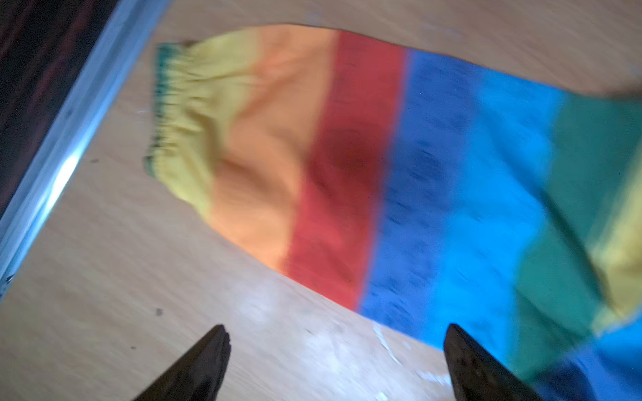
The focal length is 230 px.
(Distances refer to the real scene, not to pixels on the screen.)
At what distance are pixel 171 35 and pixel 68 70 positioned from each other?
0.093 metres

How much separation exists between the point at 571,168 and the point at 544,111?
42 millimetres

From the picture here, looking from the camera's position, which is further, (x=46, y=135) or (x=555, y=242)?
(x=46, y=135)

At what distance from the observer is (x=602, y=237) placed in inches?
6.23

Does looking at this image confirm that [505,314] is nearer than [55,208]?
Yes

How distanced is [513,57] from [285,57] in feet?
0.547

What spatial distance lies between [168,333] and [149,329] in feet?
0.052

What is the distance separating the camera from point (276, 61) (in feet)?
0.573

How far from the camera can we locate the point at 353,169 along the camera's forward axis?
0.169 m

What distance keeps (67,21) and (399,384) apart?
1.224 feet

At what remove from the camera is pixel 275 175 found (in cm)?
17.1

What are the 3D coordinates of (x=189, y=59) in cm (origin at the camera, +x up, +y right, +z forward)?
(10.0, -10.0, 18.0)

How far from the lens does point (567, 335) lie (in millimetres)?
159

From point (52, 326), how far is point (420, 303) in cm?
29.3

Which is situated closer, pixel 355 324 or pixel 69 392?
pixel 355 324

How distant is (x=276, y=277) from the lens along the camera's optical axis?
177 millimetres

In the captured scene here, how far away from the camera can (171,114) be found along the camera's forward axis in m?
0.179

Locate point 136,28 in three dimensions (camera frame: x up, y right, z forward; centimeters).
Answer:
(12.7, -14.5, 18.6)

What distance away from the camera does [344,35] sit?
6.81 inches

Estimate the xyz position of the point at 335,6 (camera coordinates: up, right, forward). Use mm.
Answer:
(136, 11, 175)

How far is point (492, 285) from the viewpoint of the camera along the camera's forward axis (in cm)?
16.4
